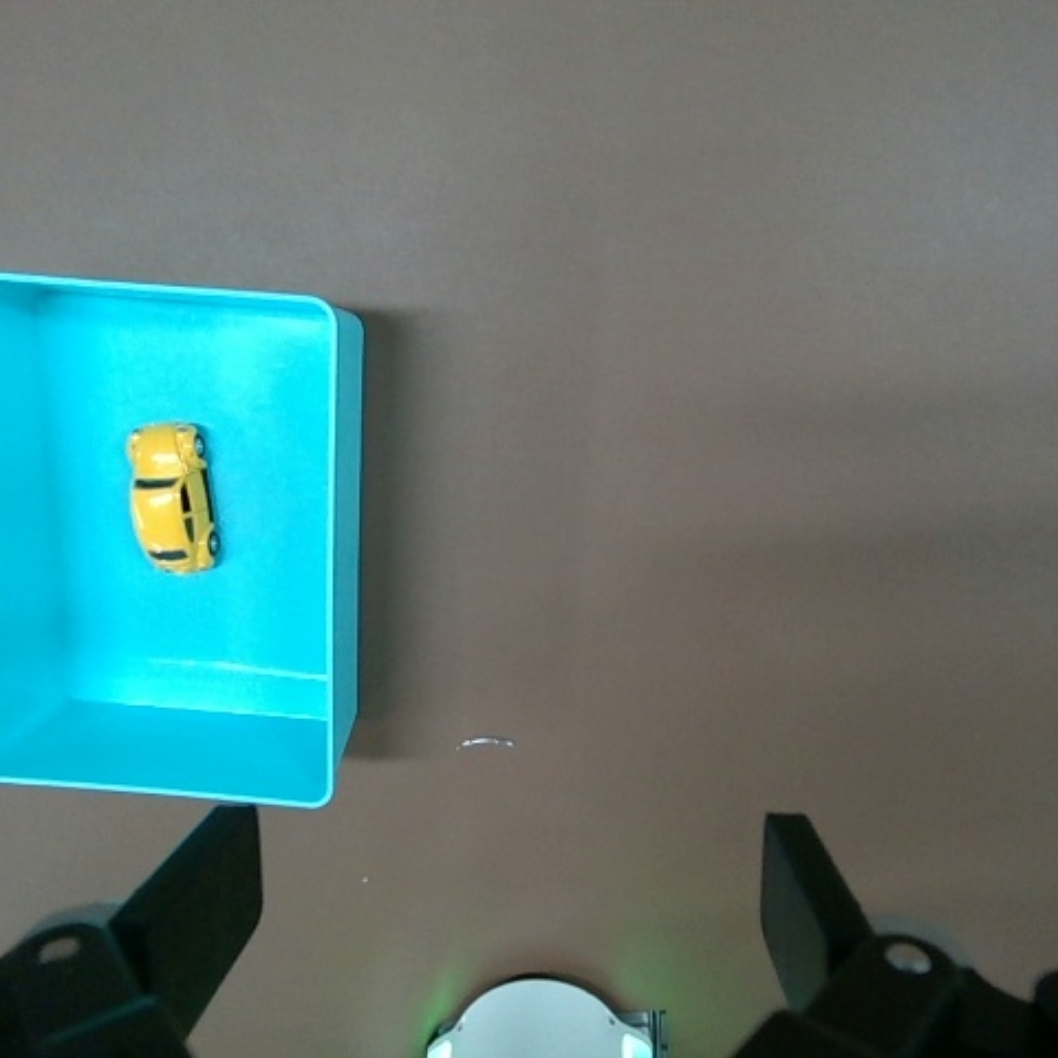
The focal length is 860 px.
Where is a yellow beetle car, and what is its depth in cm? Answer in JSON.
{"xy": [170, 494], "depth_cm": 56.7}
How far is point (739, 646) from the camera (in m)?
0.63
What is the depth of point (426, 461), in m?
0.60
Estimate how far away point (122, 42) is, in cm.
53.0
